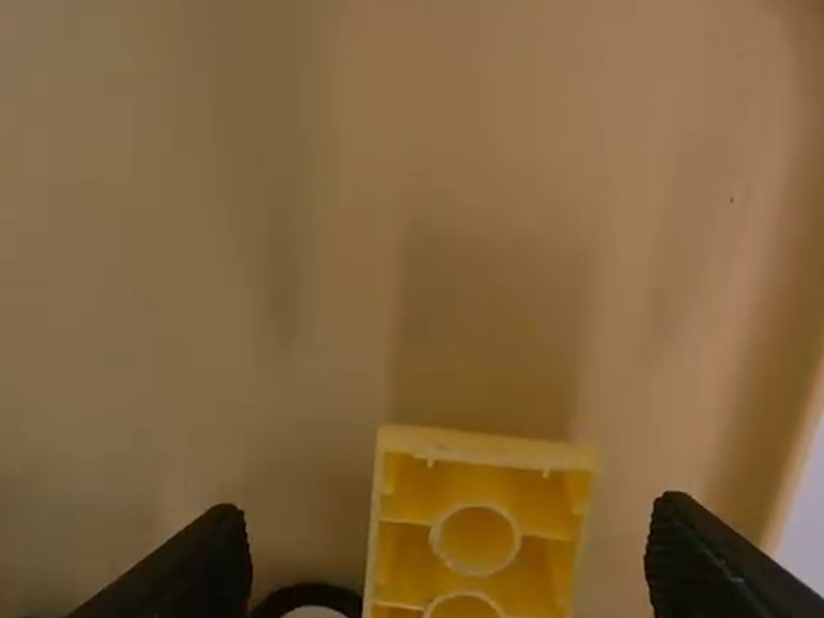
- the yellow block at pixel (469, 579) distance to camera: 4 inches
